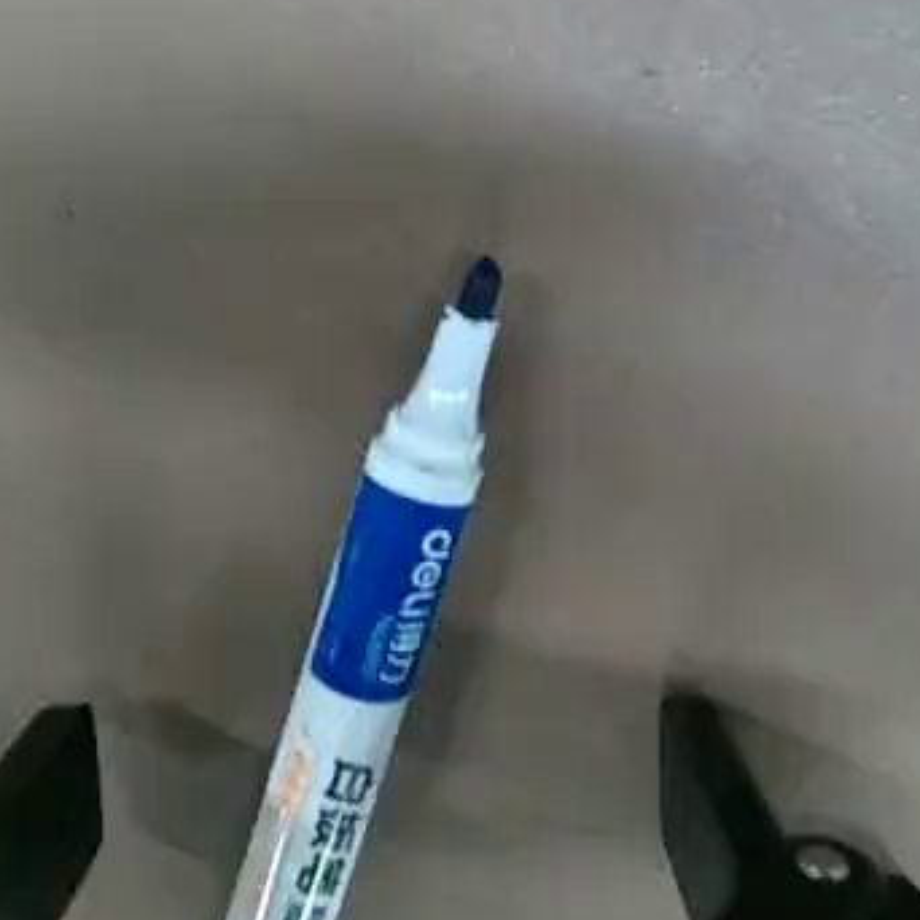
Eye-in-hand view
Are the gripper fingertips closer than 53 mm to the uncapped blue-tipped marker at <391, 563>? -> Yes.
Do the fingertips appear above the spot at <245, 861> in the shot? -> Yes.
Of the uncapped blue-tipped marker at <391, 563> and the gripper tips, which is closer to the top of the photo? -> The uncapped blue-tipped marker at <391, 563>.
